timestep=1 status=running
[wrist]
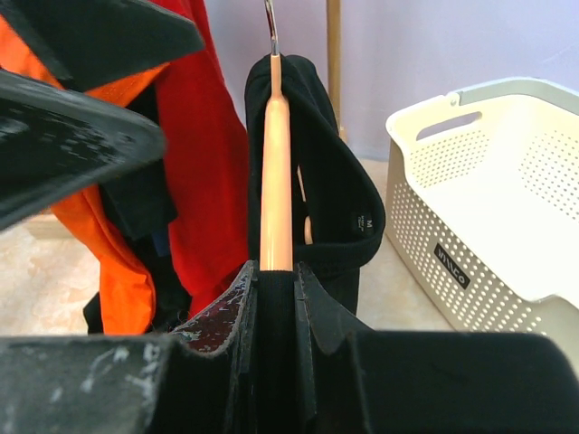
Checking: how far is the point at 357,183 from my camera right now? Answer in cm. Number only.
19.2

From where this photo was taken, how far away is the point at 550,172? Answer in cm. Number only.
52.7

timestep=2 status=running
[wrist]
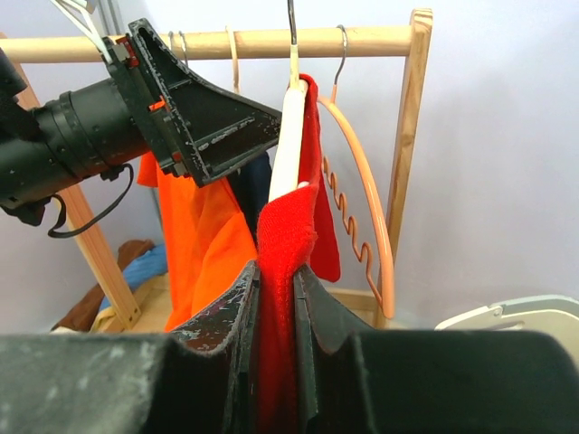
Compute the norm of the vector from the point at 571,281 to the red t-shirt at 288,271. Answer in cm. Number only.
65.4

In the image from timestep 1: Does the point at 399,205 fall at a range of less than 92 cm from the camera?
yep

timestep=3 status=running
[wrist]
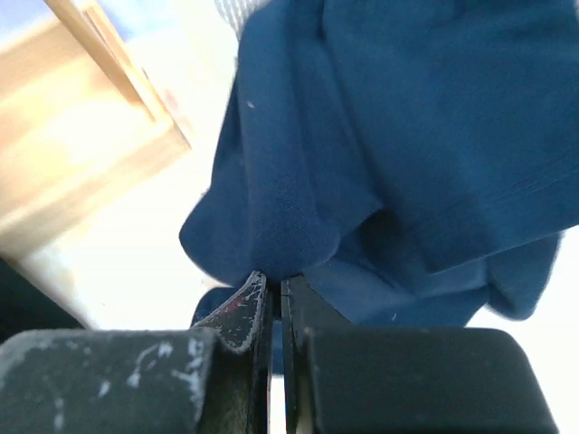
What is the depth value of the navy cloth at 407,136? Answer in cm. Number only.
16.6

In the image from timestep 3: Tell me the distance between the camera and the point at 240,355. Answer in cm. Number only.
4.1

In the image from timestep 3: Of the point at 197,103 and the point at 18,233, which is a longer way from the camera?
point at 197,103

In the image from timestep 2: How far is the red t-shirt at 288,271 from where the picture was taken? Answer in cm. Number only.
12.3

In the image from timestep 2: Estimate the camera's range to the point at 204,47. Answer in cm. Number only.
38.7

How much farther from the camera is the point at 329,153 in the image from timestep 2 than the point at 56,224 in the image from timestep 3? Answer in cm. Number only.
33.3

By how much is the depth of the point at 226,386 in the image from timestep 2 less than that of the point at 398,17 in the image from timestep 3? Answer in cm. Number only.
14.5

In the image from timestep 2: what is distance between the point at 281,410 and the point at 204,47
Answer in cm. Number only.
38.4

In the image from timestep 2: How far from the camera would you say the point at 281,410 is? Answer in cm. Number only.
10.8

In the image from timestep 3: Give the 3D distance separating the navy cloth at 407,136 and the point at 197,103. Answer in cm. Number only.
30.6

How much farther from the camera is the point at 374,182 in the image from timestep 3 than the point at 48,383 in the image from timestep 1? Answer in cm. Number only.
14.9

